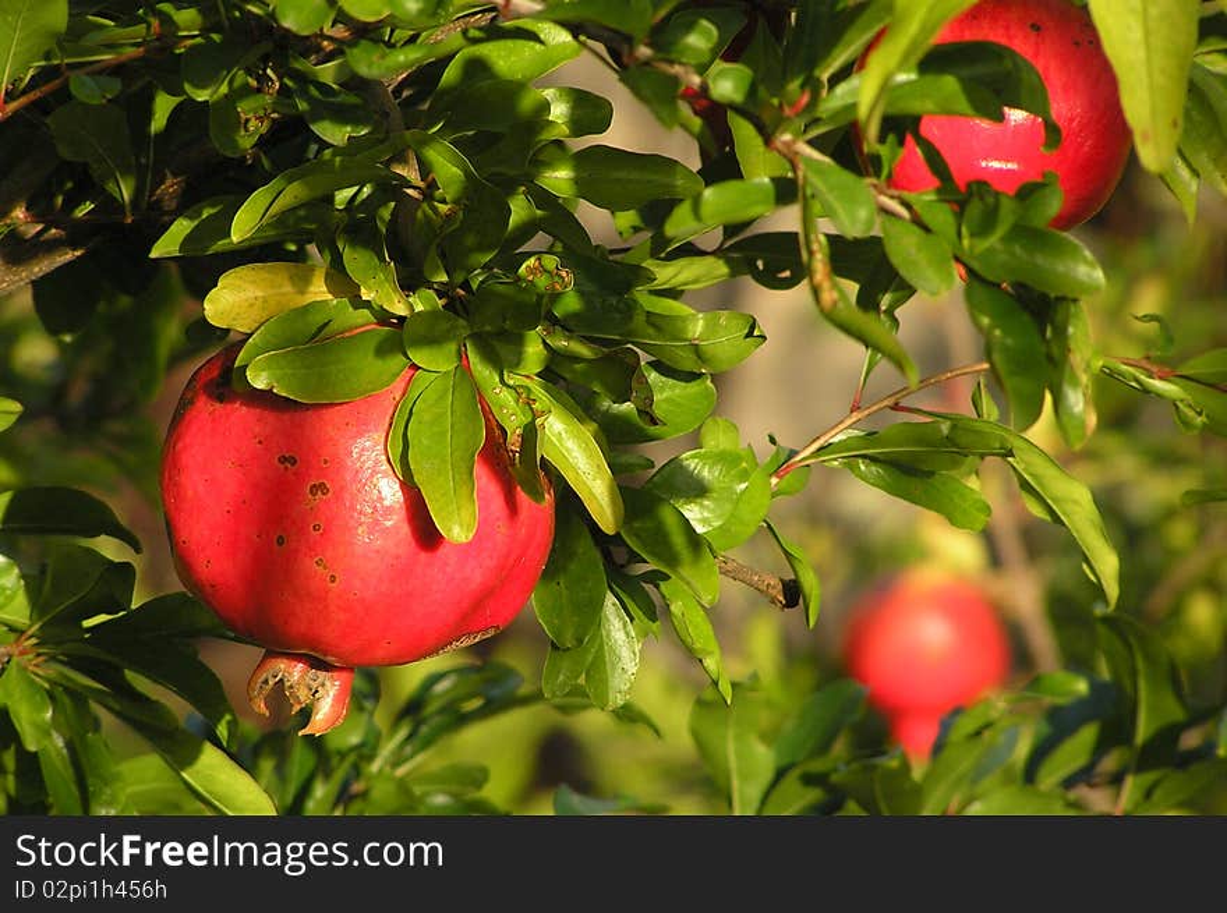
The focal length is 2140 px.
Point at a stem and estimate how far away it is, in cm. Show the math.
Location: (866, 414)
Edges: (771, 476), (986, 361)
Size in pixels = sqrt((986 - 771)**2 + (476 - 361)**2) = 244 px
Physical size ~ 5.8 cm
Distance = focal length * physical size / size in pixels = 2140 * 5.8 / 244 = 50.9 cm
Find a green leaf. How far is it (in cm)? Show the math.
Location: (1056, 498)
Edges: (958, 416), (1118, 594)
Size in pixels = sqrt((1118 - 958)**2 + (594 - 416)**2) = 239 px
Physical size ~ 5.1 cm
Distance = focal length * physical size / size in pixels = 2140 * 5.1 / 239 = 45.7 cm
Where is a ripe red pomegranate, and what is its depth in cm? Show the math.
Location: (335, 538)
Edges: (162, 460), (513, 616)
Size in pixels = sqrt((513 - 162)**2 + (616 - 460)**2) = 384 px
Physical size ~ 7.8 cm
Distance = focal length * physical size / size in pixels = 2140 * 7.8 / 384 = 43.5 cm
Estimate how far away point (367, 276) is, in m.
0.425
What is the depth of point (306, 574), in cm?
42.8
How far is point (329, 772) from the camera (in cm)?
64.9
